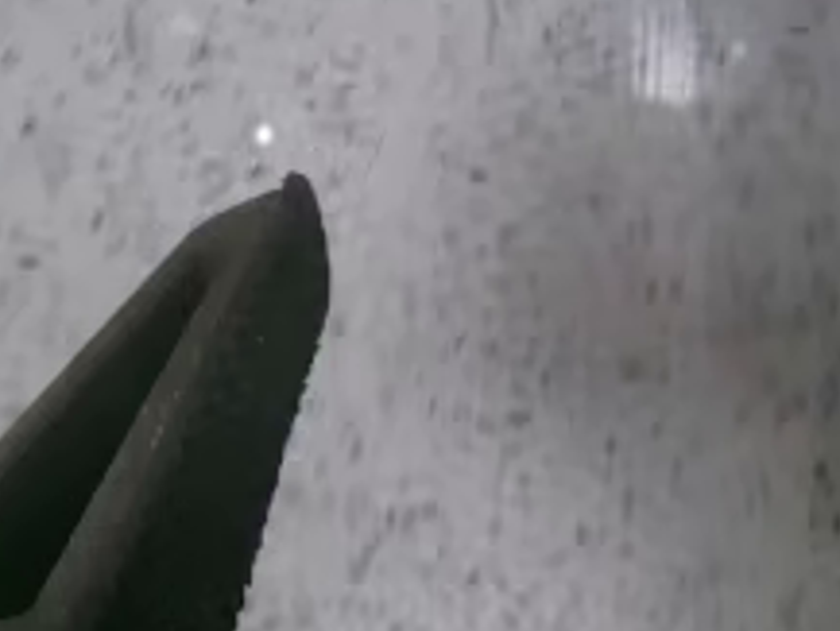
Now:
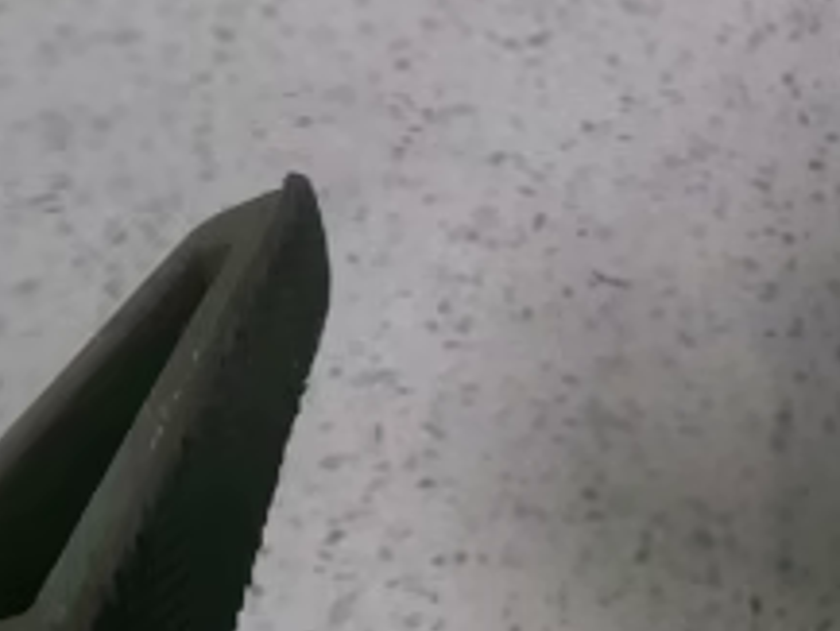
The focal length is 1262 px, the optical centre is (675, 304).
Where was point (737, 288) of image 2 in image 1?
out of view
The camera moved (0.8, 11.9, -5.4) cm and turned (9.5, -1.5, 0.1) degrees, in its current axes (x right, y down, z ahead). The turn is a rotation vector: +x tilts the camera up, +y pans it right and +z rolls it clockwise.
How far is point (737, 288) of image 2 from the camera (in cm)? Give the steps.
Same point in image 1: out of view, so can't triangulate
Depth by eye ≈ 26.1 cm
